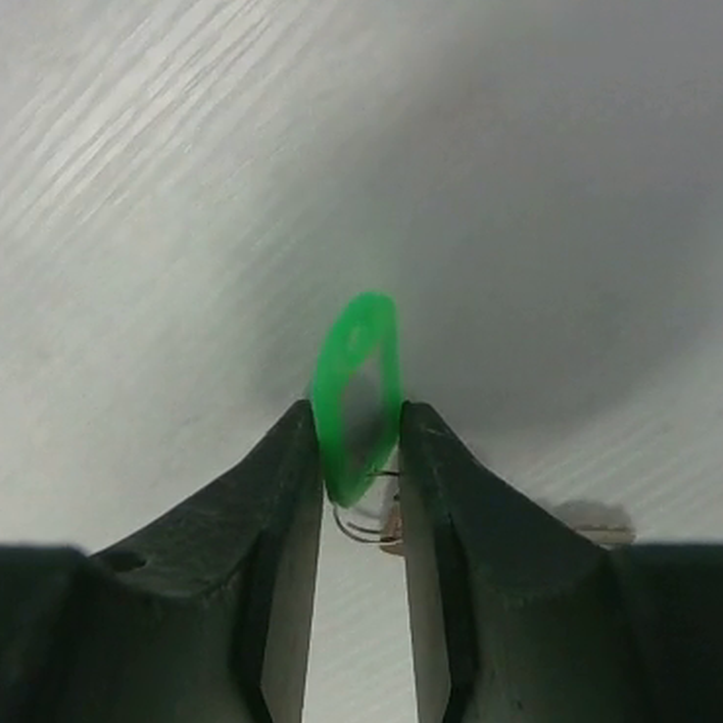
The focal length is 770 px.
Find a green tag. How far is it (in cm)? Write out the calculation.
Position in the image: (365, 332)
Endpoints: (312, 402), (400, 397)
Apparent size = √((400 - 312)² + (402 - 397)²) = 88 px
True size ≈ 1.7 cm
Depth = focal length · true size / apparent size = 770 · 1.7 / 88 = 14.9 cm
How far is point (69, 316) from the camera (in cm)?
14.1
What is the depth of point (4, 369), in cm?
14.6
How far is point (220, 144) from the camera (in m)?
0.13
